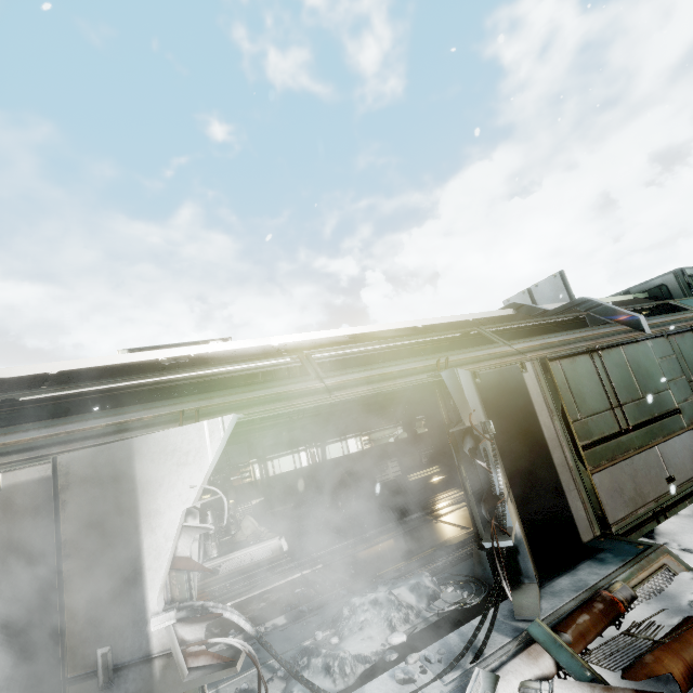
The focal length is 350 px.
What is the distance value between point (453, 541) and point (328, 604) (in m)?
2.85

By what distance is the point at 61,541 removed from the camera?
8.91ft

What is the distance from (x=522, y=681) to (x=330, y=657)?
179 centimetres

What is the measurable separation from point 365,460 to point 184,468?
10.5m

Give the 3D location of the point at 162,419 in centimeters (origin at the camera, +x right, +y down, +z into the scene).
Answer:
(-199, 79, 375)

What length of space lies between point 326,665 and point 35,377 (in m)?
5.66

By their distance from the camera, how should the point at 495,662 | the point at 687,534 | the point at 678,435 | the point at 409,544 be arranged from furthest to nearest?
1. the point at 409,544
2. the point at 678,435
3. the point at 687,534
4. the point at 495,662

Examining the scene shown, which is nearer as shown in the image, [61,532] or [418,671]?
[61,532]

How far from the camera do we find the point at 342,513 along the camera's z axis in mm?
10086

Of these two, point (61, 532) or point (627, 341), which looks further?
point (627, 341)

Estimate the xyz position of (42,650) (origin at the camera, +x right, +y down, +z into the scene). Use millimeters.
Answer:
(-2407, 2407, 2746)

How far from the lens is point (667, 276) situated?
12547mm

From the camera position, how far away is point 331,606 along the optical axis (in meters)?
5.72

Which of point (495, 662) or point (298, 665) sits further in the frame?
point (298, 665)

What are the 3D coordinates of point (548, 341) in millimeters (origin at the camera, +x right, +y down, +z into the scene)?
(3791, -91, 6504)

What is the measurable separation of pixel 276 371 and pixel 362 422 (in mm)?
5253

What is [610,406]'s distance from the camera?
577cm

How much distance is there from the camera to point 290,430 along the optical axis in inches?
474

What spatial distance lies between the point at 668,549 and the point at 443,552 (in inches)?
147

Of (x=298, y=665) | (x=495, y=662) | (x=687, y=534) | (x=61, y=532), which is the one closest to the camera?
(x=61, y=532)

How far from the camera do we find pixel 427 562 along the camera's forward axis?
6543 mm

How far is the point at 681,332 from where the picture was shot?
7.27 metres

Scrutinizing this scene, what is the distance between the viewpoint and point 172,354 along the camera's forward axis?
21.2 feet
